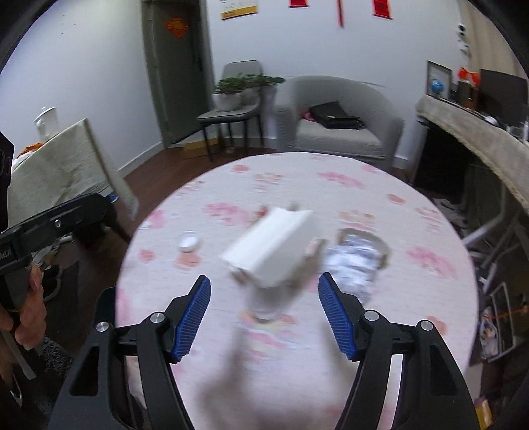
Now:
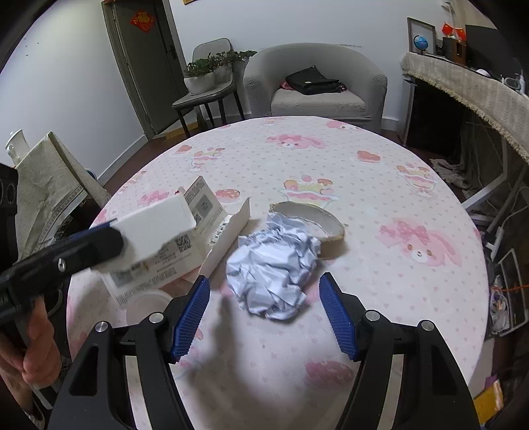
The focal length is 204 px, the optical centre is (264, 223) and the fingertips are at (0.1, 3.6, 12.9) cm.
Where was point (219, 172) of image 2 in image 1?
[284, 197]
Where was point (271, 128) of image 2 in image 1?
[319, 164]
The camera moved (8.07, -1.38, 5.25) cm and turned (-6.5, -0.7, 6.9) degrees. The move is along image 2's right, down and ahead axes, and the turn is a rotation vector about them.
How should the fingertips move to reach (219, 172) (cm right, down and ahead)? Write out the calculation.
Match in image 1: (284, 197)
Lens distortion: small
With the camera's turn undone = (284, 197) rotated by (6.5, 0.7, -6.9) degrees = (282, 171)
Shift in x = 282 − 219 = 63 px
Pixels from centre = 282 − 264 = 18 px
Depth = (focal length × move right − pixels from centre × move ahead) ÷ shift = (204 × 8.07 − 18 × 5.25) ÷ 63 = (1646.28 − 94.5) ÷ 63 = 1551.78 ÷ 63 = 24.6 cm
Right of the camera ≈ -5.7 cm
Down from the camera ≈ -6.3 cm
From the fingertips = (right, down, depth) − fingertips = (-5.7, -6.3, 24.6) − (0.1, 3.6, 12.9) = (-5.8, -9.9, 11.7) cm
Between the fingers? no
